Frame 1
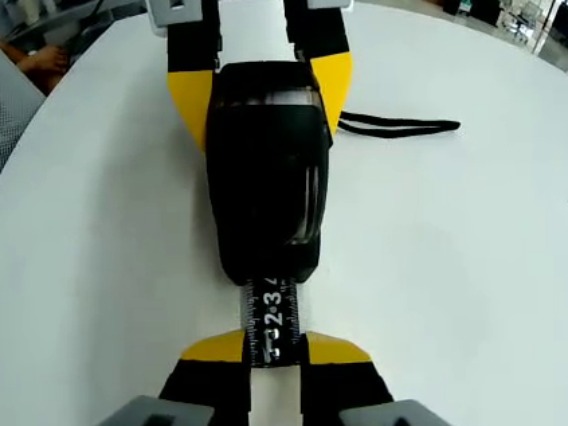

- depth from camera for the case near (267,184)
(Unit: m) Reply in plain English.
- The case near (267,184) sits about 0.092 m away.
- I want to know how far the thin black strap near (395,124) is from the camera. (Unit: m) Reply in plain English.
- Roughly 0.200 m from the viewpoint.
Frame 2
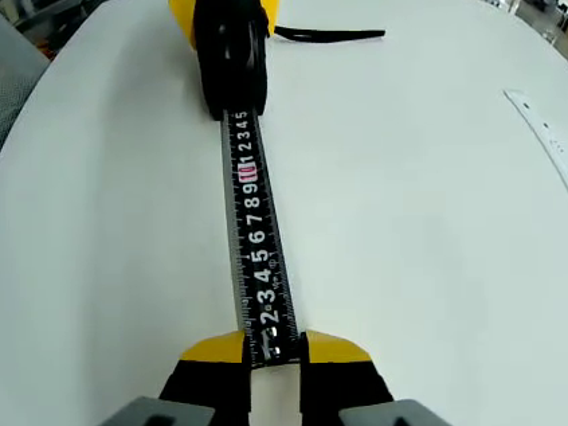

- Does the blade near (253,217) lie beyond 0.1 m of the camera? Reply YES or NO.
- YES.
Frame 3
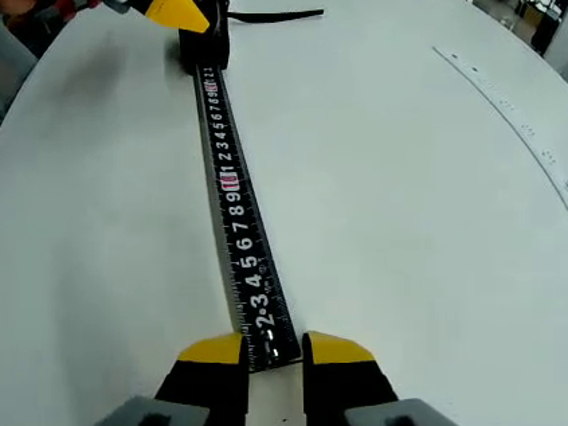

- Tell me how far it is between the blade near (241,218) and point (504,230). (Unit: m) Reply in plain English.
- My estimate is 0.189 m.
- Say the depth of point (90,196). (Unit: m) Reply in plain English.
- Maybe 0.159 m.
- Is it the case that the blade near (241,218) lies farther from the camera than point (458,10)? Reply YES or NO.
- NO.
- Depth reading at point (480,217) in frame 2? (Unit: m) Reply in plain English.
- 0.159 m, roughly.
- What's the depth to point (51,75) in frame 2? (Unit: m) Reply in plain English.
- About 0.238 m from the camera.
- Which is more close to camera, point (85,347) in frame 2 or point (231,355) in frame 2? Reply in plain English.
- Pretty sure it's point (231,355) in frame 2.
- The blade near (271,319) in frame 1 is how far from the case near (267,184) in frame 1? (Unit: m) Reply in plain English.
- Best guess: 0.062 m.
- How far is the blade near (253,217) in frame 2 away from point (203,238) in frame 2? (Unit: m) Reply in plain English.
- Around 0.031 m, point to point.
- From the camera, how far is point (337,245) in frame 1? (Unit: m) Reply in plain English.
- Looks like 0.152 m.
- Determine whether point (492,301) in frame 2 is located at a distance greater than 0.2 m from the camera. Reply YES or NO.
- NO.
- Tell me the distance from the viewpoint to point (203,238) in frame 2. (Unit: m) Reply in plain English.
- Roughly 0.149 m.
